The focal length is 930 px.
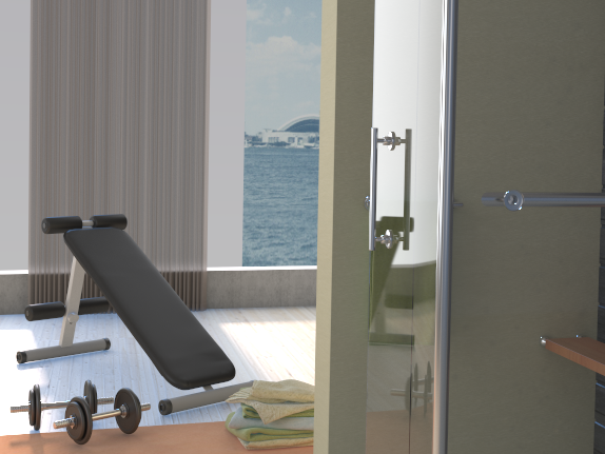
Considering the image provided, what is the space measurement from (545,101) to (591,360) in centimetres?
58

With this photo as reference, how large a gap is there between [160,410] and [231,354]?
117 centimetres

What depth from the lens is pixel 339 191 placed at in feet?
9.00

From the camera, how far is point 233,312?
638 cm

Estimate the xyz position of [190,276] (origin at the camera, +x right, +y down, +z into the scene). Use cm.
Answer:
(-74, 33, 639)

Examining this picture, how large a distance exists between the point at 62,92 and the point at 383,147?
13.8ft

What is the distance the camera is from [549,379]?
200 centimetres

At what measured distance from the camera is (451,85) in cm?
189

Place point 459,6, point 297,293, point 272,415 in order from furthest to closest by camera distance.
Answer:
point 297,293
point 272,415
point 459,6

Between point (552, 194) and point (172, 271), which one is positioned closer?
point (552, 194)

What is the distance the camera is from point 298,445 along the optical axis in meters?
3.52

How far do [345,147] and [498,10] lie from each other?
35.6 inches

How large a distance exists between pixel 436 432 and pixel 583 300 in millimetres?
426

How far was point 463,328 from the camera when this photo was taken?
1.95 meters

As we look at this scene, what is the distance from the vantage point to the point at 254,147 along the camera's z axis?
3744cm

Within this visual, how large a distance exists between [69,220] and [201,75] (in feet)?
6.22

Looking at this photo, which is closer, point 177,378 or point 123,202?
point 177,378

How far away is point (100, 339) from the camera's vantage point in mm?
5153

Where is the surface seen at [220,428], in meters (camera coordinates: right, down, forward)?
(-0.32, 0.79, 3.77)

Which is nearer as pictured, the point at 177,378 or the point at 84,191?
the point at 177,378

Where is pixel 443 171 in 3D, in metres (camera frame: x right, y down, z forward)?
(0.29, -0.12, 1.91)

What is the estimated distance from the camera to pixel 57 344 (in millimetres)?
5324

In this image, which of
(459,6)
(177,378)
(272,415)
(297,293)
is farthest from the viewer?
(297,293)
